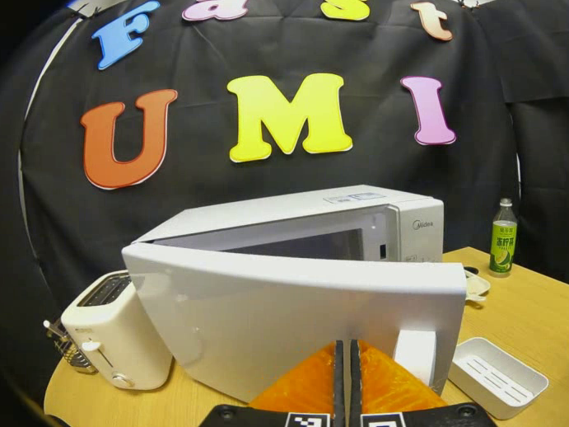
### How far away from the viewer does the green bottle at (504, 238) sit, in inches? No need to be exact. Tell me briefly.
The distance between the lens and the green bottle at (504, 238) is 16 inches.

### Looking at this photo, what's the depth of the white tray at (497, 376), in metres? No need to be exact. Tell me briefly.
In this image, the depth of the white tray at (497, 376) is roughly 0.19 metres.

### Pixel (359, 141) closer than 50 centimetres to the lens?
Nope.

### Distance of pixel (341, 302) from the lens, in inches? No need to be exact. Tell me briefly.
The distance between the lens and pixel (341, 302) is 5 inches.

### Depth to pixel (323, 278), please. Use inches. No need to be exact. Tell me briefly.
The range from the camera to pixel (323, 278) is 5 inches.

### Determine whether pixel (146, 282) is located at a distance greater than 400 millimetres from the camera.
Nope.

